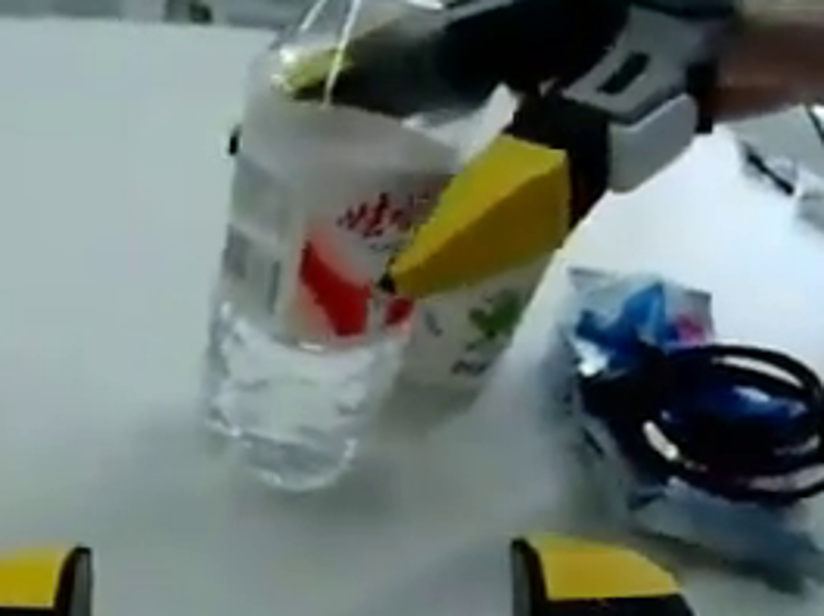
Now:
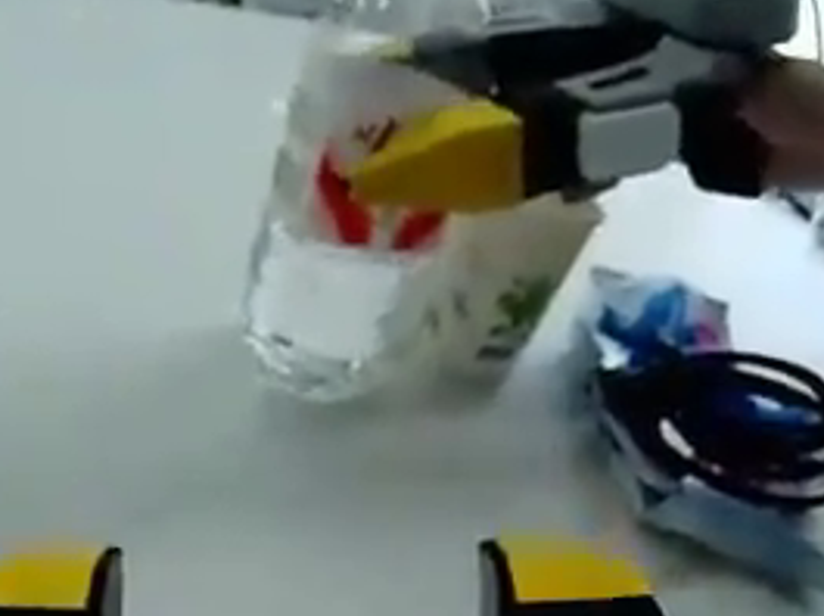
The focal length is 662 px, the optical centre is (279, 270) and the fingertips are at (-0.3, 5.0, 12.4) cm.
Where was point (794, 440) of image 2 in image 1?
[780, 432]
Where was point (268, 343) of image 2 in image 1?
[242, 384]
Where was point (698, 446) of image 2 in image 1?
[682, 446]
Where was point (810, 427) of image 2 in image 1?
[795, 418]
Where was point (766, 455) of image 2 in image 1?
[752, 450]
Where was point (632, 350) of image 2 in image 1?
[612, 352]
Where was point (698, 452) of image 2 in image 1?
[682, 452]
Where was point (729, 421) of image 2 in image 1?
[713, 417]
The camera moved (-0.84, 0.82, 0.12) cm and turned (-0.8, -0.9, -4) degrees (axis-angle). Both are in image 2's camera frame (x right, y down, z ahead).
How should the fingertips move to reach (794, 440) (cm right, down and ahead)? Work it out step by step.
Match in image 1: (780, 432)
Lens distortion: too large to triangulate
Estimated depth ≈ 19.7 cm
Right of the camera ≈ 20.4 cm
Down from the camera ≈ 6.7 cm
From the fingertips = (right, down, depth) - fingertips = (20.4, 6.7, 19.7) - (-0.3, 5.0, 12.4) = (20.7, 1.7, 7.3) cm
Would the fingertips close on that exact spot? no
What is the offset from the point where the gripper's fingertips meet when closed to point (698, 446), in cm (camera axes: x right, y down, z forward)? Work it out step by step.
Match in image 1: (682, 446)
Lens distortion: too large to triangulate
Estimated depth ≈ 21.5 cm
Right of the camera ≈ 16.4 cm
Down from the camera ≈ 6.9 cm
From the fingertips = (right, down, depth) - fingertips = (16.4, 6.9, 21.5) - (-0.3, 5.0, 12.4) = (16.7, 1.9, 9.1) cm
Would the fingertips close on that exact spot? no
